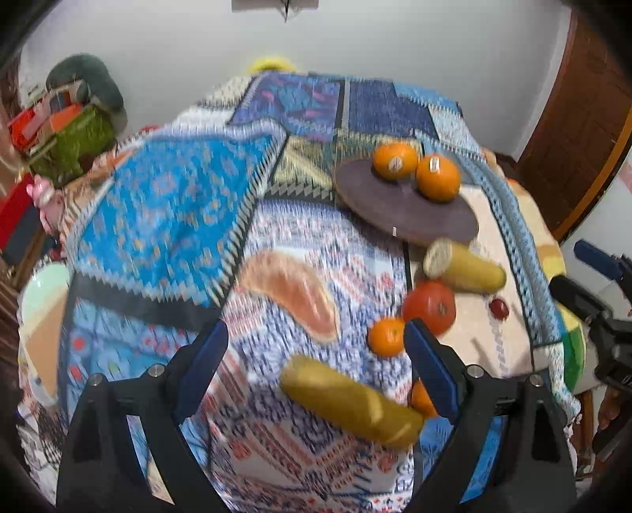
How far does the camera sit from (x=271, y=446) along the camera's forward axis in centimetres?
12.6

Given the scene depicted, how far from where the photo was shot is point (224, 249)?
0.748 ft

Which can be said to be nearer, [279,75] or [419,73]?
[279,75]

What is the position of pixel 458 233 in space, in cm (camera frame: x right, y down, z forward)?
(16.9, -2.6, 25.4)

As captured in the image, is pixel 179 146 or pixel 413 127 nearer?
pixel 179 146

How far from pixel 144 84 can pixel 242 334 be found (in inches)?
57.93

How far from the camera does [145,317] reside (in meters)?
0.189

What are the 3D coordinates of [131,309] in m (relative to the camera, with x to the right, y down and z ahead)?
(-0.187, 0.056, 0.189)

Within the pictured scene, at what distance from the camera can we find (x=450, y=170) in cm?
27.1

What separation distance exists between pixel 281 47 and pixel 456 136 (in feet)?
3.337

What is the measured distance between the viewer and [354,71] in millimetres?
1034

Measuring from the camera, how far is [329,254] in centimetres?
23.6

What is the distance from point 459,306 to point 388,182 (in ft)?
0.605

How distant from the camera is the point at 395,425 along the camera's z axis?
0.121 m

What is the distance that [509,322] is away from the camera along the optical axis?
20.3 centimetres

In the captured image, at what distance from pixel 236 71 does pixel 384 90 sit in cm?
91.7

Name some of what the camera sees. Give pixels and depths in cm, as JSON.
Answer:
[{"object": "small orange", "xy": [385, 337], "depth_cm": 17.2}]

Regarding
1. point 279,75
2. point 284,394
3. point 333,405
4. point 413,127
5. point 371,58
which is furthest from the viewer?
point 371,58
